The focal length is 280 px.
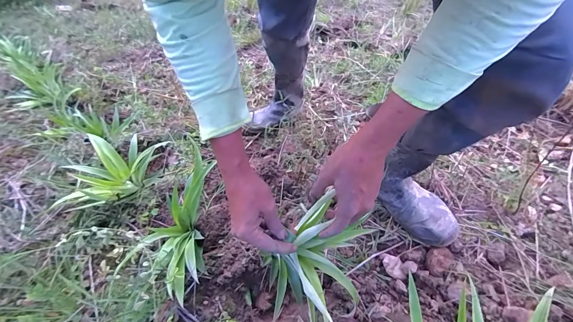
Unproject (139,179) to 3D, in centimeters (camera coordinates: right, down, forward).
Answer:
(-47.4, 6.1, 90.7)

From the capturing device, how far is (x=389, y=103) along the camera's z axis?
0.34 m

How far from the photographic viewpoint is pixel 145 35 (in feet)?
7.60

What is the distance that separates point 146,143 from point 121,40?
185.7 centimetres

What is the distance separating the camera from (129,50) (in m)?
2.04

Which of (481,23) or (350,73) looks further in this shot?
(350,73)

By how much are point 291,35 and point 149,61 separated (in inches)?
57.87

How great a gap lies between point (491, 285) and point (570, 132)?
608mm

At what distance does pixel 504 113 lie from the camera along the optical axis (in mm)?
356

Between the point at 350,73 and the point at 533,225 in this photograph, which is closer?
the point at 533,225

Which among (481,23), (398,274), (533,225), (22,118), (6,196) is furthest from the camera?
(22,118)

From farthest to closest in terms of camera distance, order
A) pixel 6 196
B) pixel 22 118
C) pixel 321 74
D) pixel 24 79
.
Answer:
1. pixel 24 79
2. pixel 22 118
3. pixel 321 74
4. pixel 6 196

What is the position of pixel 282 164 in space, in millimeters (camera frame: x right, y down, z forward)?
(-13, 10, 920)

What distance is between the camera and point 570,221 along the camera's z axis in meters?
0.68

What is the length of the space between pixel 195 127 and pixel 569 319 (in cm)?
106.3

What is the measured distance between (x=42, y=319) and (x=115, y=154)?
46.5 cm

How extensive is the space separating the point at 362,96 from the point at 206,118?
2.856ft

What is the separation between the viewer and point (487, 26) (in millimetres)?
273

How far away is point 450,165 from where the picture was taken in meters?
0.81

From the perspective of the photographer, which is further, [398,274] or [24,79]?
[24,79]

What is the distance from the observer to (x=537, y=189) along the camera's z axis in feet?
2.45

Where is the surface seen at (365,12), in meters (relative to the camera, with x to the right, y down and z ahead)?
(0.507, -0.966, 1.846)

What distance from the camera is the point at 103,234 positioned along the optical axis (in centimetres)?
63.8
